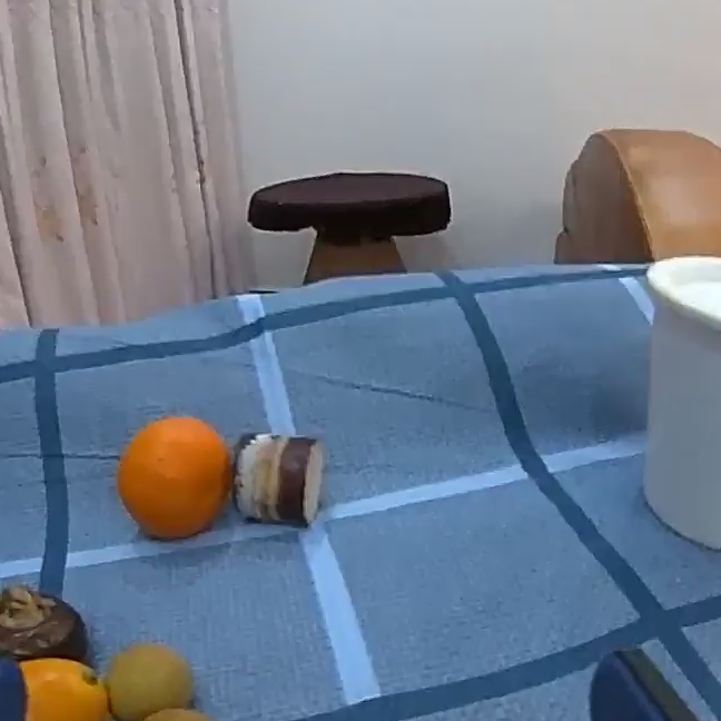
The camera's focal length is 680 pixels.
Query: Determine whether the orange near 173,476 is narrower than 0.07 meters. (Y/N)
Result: Y
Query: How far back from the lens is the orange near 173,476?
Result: Its depth is about 26.1 centimeters.
